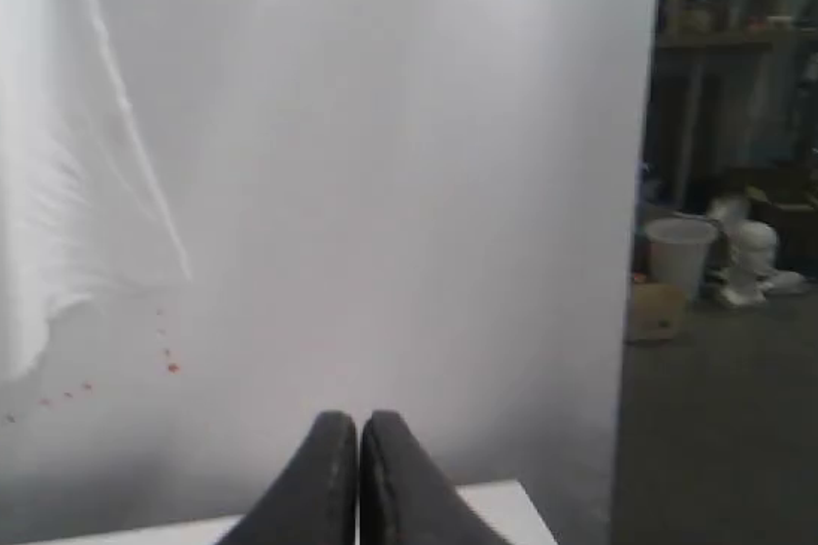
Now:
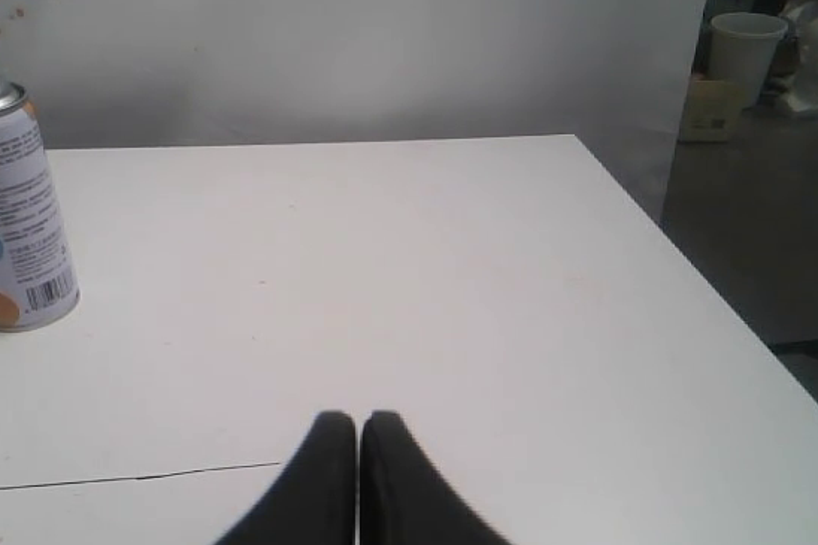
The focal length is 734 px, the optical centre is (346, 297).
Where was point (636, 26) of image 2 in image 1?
[560, 386]
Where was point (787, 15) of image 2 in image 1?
[714, 215]
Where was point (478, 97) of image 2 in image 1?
[429, 448]
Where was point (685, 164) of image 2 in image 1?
[641, 368]
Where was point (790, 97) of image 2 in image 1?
[727, 291]
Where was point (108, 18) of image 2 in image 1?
[91, 414]
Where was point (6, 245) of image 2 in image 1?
out of view
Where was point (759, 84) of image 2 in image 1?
[696, 284]
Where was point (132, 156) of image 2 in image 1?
out of view
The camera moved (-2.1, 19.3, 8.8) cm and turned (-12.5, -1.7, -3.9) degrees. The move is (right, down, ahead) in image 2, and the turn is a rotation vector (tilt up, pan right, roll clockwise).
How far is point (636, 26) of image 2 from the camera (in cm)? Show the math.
Same point in image 1: (560, 386)
Lens distortion: small
With the camera's turn undone = (560, 386) rotated by (12.5, 1.7, 3.9) degrees = (582, 241)
Parallax in y = 241 - 26 = 215 px
Pixels from centre = 241 - 297 = -56 px
Depth = (focal length * move down - pixels from centre * move ahead) / parallax = (734 * 19.3 - (-56) * 8.8) / 215 = (14166.2 - (-492.8)) / 215 = 14659 / 215 = 68.2 cm
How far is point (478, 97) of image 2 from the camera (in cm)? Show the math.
Same point in image 1: (429, 448)
Lens distortion: small
With the camera's turn undone = (429, 448) rotated by (12.5, 1.7, 3.9) degrees = (444, 292)
Parallax in y = 292 - 97 = 195 px
Pixels from centre = 292 - 297 = -5 px
Depth = (focal length * move down - pixels from centre * move ahead) / parallax = (734 * 19.3 - (-5) * 8.8) / 195 = (14166.2 - (-44)) / 195 = 14210.2 / 195 = 72.9 cm
